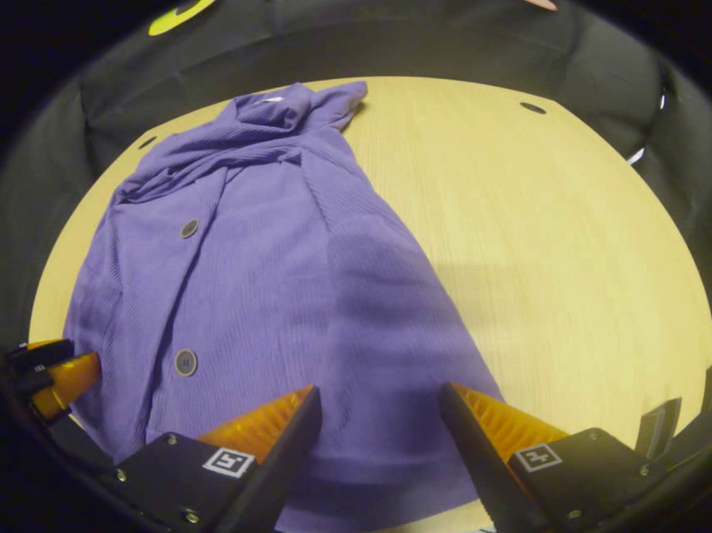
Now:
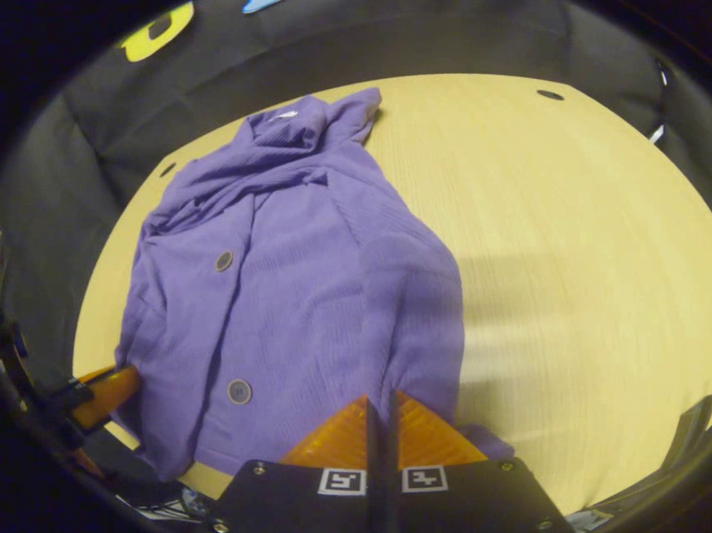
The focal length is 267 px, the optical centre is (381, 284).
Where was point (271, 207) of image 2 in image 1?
[242, 180]
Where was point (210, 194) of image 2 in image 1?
[185, 164]
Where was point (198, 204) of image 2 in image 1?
[171, 173]
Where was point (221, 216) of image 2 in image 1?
[192, 186]
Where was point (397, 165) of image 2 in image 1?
[370, 154]
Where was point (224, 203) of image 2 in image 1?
[197, 174]
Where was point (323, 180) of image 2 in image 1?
[297, 159]
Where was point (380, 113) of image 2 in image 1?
[363, 106]
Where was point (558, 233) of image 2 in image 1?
[518, 228]
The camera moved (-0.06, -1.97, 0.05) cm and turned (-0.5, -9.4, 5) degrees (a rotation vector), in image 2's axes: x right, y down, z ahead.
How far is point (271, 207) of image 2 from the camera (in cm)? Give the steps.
Same point in image 1: (242, 180)
Lens distortion: too large to triangulate
Estimated depth ≈ 24.0 cm
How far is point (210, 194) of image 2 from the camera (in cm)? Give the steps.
Same point in image 1: (185, 164)
Lens distortion: too large to triangulate
Estimated depth ≈ 24.8 cm
